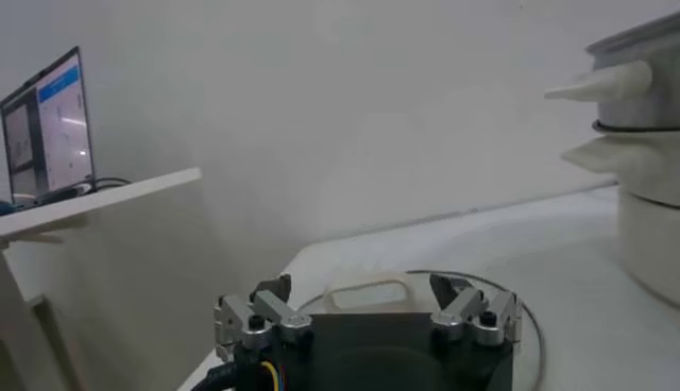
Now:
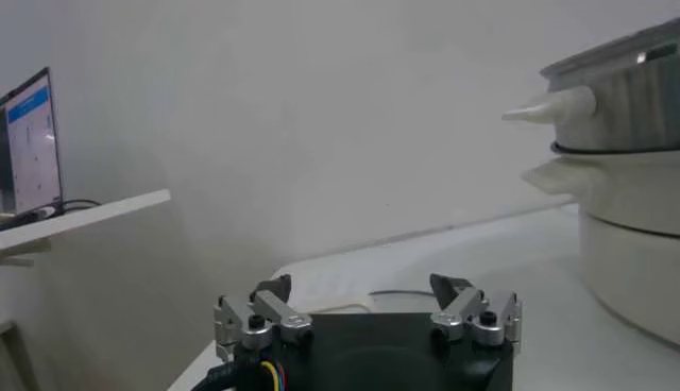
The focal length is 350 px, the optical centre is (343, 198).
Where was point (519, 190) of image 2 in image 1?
[545, 175]
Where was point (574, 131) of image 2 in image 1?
[622, 108]
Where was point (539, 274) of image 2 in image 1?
[570, 256]
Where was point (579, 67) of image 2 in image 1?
[635, 41]
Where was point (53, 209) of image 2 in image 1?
[89, 186]
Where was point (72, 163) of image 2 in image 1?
[99, 142]
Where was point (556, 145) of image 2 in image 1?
[598, 124]
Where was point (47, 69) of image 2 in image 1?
[77, 49]
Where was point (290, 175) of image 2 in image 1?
[314, 157]
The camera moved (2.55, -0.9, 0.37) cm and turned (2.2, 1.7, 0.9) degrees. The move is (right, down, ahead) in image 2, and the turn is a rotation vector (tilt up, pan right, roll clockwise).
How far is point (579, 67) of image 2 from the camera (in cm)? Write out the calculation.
In image 1: (635, 41)
Lens distortion: small
Without the rotation = (635, 41) rotated by (-2.2, -1.7, -0.9) degrees = (611, 56)
Disparity in x = 611 - 579 = 32 px
Pixels from centre = 611 - 343 = 268 px
Depth = (focal length * move right - pixels from centre * move ahead) / disparity = (350 * 2.55 - 268 * 0.37) / 32 = (892.5 - 99.16) / 32 = 793.34 / 32 = 24.8 cm
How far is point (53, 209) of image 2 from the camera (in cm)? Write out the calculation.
In image 1: (89, 186)
Lens distortion: small
Without the rotation = (89, 186) rotated by (-2.2, -1.7, -0.9) degrees = (73, 203)
Disparity in x = 73 - 53 = 20 px
Pixels from centre = 73 - 343 = -270 px
Depth = (focal length * move right - pixels from centre * move ahead) / disparity = (350 * 2.55 - (-270) * 0.37) / 20 = (892.5 - (-99.9)) / 20 = 992.4 / 20 = 49.6 cm
